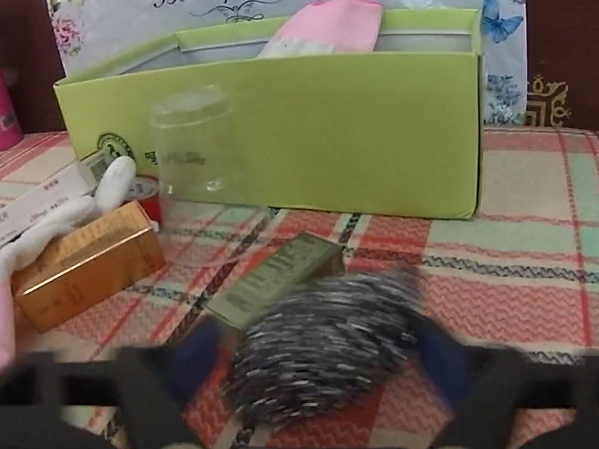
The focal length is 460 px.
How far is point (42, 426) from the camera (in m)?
0.055
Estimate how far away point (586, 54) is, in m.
0.299
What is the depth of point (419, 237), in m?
0.230
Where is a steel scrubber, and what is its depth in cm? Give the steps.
Location: (323, 343)
Edges: (227, 373), (422, 316)
Size in the image = sqrt((422 - 227)**2 + (373 - 316)**2) = 203 px
True size ~ 5.9 cm
Distance from the camera = focal length * true size / size in the image = 460 * 5.9 / 203 = 13.4 cm
